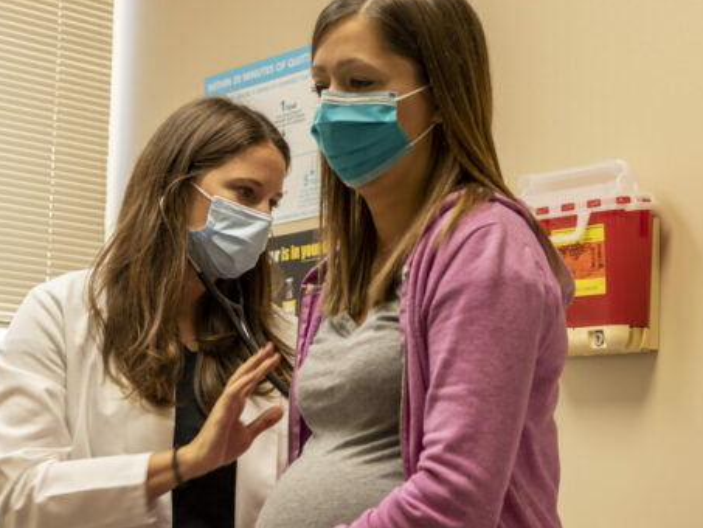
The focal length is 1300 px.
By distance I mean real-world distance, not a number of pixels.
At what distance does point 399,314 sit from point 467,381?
179 mm

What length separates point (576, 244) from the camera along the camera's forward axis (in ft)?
7.64

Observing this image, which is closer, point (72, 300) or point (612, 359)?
point (72, 300)

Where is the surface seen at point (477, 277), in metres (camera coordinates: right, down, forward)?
(0.12, 0.01, 1.20)

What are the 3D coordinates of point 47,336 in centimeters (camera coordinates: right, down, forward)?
(-43, 10, 188)

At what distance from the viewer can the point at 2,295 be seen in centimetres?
347

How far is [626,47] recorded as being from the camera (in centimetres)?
243

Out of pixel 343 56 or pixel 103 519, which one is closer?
pixel 343 56

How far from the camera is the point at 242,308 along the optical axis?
2.04m

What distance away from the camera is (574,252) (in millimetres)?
2330

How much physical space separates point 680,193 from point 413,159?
99 cm

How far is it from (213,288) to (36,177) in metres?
1.75

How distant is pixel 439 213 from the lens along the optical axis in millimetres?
1320

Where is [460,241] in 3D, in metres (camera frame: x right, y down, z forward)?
(0.10, -0.02, 1.25)

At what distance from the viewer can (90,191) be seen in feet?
12.0

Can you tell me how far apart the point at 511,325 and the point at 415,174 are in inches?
12.5

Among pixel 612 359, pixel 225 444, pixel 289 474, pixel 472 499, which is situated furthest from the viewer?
pixel 612 359

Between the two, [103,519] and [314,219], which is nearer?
[103,519]

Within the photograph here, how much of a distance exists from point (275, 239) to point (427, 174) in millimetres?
1761

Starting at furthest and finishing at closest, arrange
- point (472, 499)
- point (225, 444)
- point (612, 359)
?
point (612, 359), point (225, 444), point (472, 499)

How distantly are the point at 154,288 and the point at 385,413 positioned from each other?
0.70 meters

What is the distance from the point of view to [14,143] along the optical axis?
3.55 meters

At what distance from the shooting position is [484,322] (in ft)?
3.86
